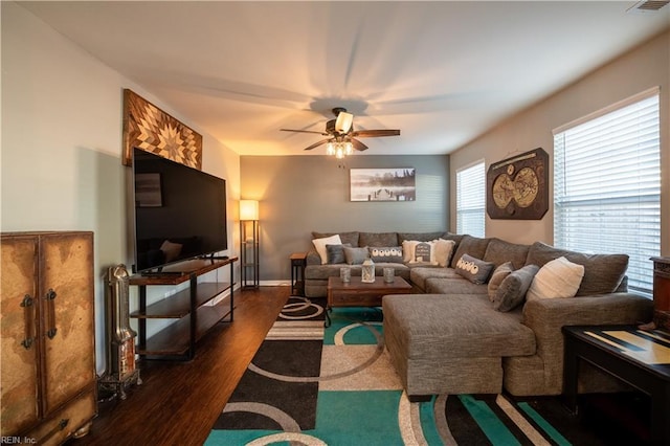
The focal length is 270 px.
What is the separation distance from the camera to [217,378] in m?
2.06

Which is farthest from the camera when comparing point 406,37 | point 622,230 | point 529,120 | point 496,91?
point 529,120

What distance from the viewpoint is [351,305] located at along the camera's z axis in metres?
2.87

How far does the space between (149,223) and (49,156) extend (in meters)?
0.67

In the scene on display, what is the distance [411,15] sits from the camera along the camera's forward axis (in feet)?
5.16

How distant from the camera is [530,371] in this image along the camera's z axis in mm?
1724

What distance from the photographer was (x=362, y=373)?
2.07m

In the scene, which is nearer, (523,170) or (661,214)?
(661,214)

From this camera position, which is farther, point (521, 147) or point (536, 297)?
point (521, 147)

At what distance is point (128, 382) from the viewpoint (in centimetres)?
189

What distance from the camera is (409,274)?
3.88m

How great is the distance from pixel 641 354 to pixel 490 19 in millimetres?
1966

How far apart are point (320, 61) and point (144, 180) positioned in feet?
5.21

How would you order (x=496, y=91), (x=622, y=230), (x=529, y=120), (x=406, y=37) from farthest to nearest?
(x=529, y=120), (x=496, y=91), (x=622, y=230), (x=406, y=37)

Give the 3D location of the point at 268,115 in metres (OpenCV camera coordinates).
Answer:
(-0.75, -1.21, 3.04)

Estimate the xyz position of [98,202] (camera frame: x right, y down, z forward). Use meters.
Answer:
(-1.74, -0.15, 2.00)

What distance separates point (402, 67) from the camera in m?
2.10

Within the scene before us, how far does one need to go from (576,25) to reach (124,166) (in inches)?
133

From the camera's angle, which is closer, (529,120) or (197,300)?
(197,300)

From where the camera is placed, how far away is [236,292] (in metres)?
4.47

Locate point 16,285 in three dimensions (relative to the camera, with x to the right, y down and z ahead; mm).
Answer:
(-1435, 280, 1217)

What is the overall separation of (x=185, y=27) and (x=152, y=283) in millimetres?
1768

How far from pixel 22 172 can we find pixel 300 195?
12.1ft
